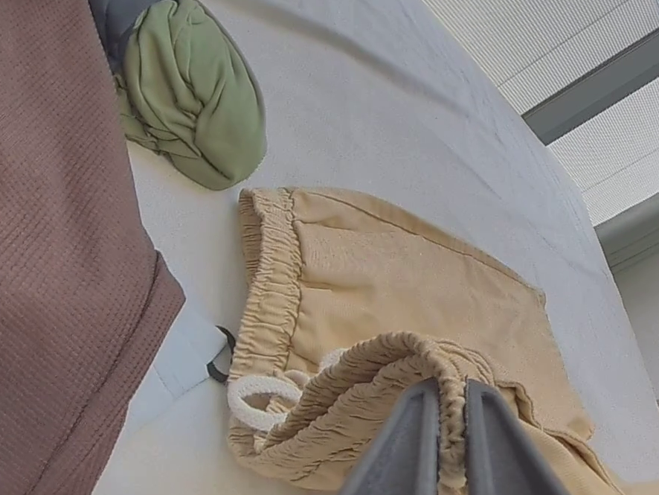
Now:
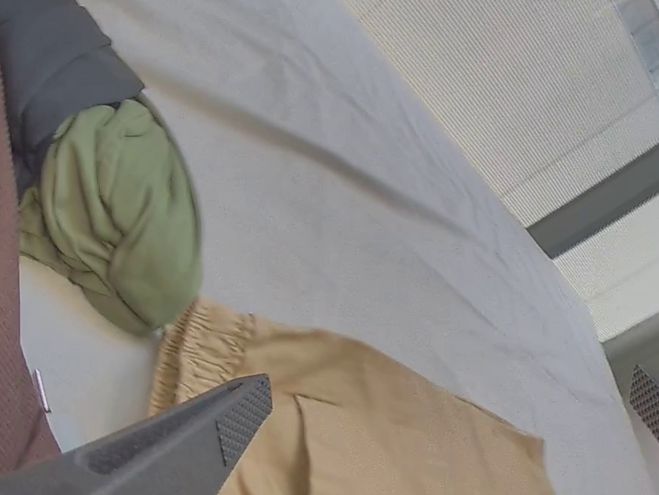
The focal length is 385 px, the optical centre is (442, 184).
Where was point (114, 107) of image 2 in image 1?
[176, 1]
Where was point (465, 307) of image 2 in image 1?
[473, 176]
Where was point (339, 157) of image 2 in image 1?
[352, 42]
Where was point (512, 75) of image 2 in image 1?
out of view
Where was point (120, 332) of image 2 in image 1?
[205, 189]
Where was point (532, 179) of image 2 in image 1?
[525, 66]
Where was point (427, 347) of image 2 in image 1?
[444, 207]
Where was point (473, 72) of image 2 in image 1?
out of view
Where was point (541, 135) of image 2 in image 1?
[533, 22]
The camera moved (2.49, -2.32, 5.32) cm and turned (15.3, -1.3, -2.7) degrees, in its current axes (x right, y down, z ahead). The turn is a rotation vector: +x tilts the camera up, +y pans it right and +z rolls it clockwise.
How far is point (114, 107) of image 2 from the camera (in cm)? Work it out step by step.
In image 1: (176, 1)
Lens distortion: too large to triangulate
Depth by eye ≈ 17.4 cm
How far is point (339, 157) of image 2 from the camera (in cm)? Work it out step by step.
In image 1: (352, 42)
Lens distortion: too large to triangulate
Depth by eye ≈ 46.2 cm
